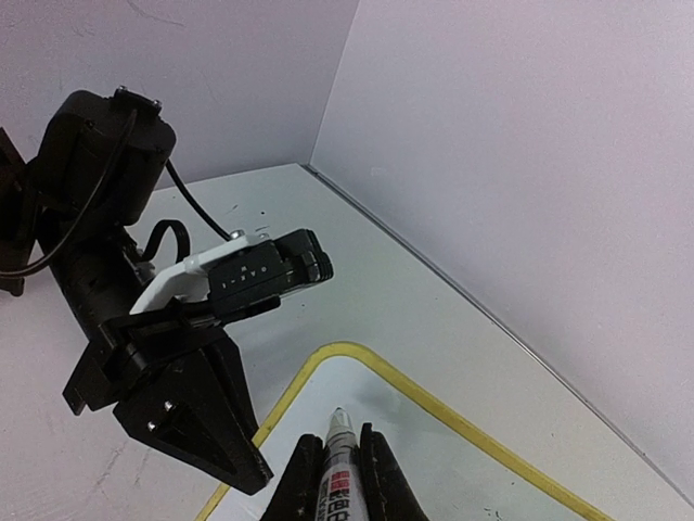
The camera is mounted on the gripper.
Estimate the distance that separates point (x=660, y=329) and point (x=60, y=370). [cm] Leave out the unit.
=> 71.4
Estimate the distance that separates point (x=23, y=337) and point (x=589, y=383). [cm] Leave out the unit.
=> 74.1
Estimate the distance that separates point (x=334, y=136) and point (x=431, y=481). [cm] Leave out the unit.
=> 65.9
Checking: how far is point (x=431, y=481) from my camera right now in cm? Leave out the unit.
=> 14.6
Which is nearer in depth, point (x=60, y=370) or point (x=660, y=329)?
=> point (x=60, y=370)
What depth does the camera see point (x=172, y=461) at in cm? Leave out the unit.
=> 26.2
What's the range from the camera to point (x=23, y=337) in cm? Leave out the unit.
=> 28.7
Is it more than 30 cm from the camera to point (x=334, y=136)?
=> Yes
